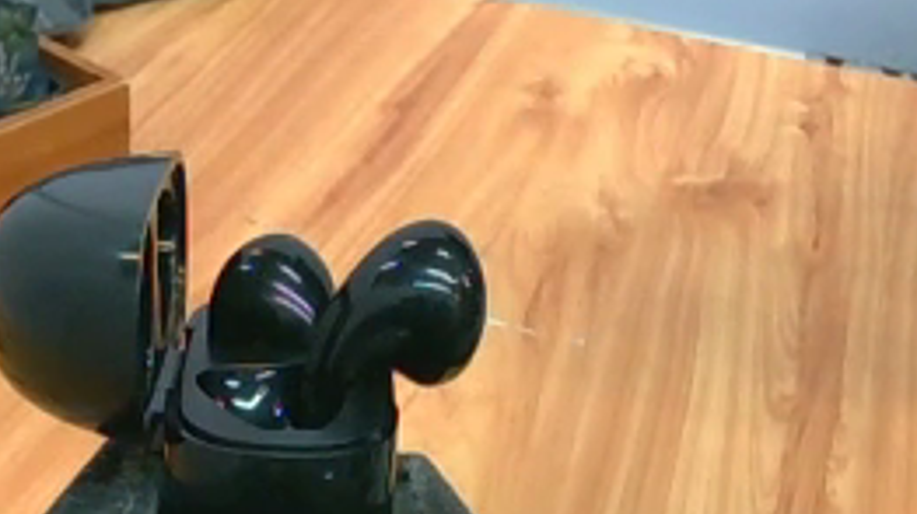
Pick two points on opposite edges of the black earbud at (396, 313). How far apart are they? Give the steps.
Real size ≈ 1.5 cm
Endpoints: (316, 342), (484, 283)
Size in the image = √((484 − 316)² + (342 − 283)²) = 178 px
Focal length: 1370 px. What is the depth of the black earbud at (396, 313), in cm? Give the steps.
Distance = focal length × real size ÷ size in the image = 1370 × 1.5 ÷ 178 = 11.5 cm
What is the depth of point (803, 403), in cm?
45.7
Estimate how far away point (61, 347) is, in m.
0.112
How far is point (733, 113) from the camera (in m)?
0.636
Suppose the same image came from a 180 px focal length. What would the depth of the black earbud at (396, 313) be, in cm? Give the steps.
Distance = focal length × real size ÷ size in the image = 180 × 1.5 ÷ 178 = 1.5 cm
